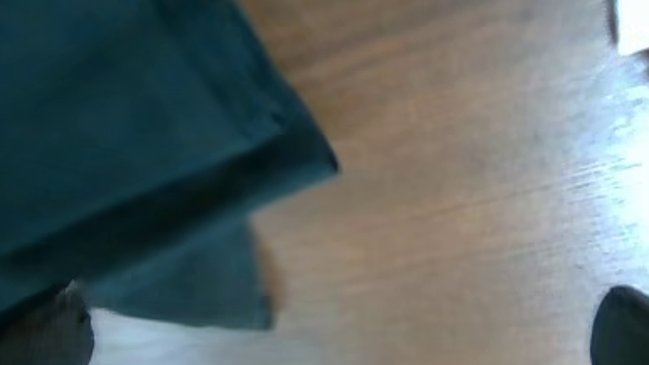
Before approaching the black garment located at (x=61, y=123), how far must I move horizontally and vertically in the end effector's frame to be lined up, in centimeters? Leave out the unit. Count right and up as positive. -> [-11.9, -2.8]
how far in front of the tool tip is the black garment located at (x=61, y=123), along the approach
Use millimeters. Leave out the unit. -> 134
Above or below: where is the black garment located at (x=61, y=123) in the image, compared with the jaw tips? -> above
